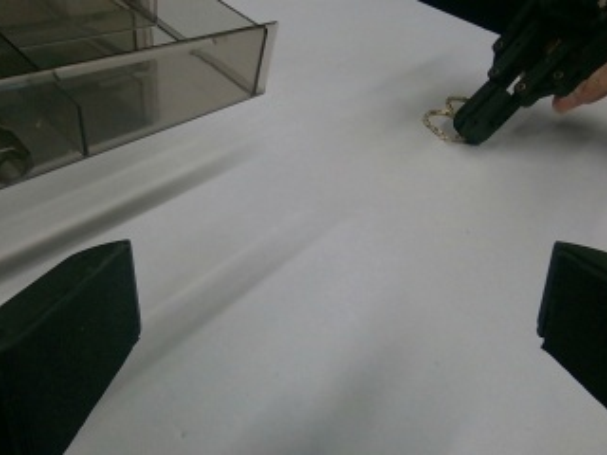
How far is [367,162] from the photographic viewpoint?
10.73 inches

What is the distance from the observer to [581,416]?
172mm

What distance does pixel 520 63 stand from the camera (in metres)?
0.292

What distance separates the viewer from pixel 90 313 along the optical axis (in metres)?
0.073

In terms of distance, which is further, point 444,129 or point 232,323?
point 444,129

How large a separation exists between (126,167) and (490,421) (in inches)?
8.40

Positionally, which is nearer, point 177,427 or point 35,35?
point 177,427

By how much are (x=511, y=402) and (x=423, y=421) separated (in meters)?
0.042

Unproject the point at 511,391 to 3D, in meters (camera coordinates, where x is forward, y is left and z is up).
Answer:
(0.174, -0.088, -0.070)

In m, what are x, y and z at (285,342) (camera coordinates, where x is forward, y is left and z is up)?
(0.170, 0.007, -0.047)

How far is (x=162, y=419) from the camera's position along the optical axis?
0.141 meters

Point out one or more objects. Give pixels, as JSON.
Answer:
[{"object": "chain", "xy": [441, 118]}]

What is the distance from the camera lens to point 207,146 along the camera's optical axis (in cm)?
25.3

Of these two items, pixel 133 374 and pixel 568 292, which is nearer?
pixel 568 292

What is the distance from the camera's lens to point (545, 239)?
0.251 metres

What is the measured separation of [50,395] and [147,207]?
153 millimetres

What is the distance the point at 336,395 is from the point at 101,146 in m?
0.122

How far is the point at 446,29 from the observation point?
1.635 feet
